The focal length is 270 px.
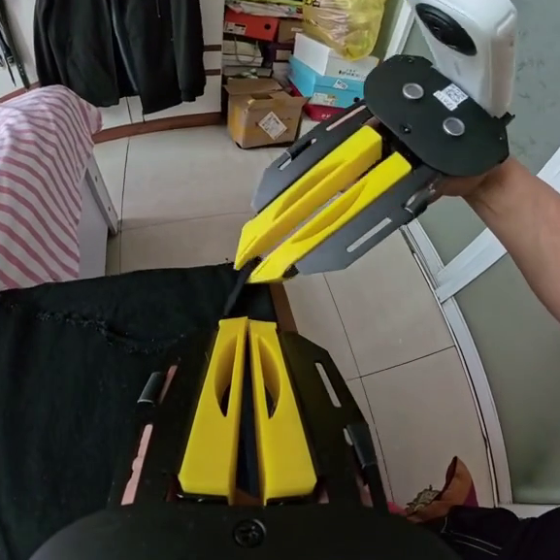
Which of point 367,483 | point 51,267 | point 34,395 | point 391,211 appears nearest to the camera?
point 367,483

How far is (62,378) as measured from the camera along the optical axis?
6.30 inches

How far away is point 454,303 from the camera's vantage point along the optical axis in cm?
122.7

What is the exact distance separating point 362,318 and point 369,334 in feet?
0.242

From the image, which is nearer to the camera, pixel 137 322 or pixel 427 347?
pixel 137 322

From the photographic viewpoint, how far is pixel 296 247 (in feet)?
0.431

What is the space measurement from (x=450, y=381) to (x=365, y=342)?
1.589 feet

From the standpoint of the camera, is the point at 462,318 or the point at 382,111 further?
the point at 462,318

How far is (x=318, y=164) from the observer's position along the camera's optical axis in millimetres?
133

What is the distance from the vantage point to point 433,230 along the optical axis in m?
1.388

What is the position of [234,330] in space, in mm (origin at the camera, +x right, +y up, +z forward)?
(-19, -21, 111)

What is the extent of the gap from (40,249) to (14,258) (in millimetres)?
87

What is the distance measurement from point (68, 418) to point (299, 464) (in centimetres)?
19.2

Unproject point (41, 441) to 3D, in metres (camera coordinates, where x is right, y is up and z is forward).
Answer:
(-0.178, -0.116, 0.128)

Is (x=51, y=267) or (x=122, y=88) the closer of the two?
(x=51, y=267)

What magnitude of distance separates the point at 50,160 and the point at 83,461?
0.647 metres

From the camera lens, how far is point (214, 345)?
10.0cm

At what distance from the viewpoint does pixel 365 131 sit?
12.9cm

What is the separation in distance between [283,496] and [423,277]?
153.2 centimetres

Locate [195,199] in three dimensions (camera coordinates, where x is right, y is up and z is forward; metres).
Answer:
(-0.418, 0.421, 1.331)

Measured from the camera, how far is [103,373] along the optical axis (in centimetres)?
17.2

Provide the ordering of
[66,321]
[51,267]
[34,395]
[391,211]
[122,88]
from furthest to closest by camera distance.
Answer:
1. [122,88]
2. [51,267]
3. [66,321]
4. [34,395]
5. [391,211]

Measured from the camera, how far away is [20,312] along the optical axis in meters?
0.172
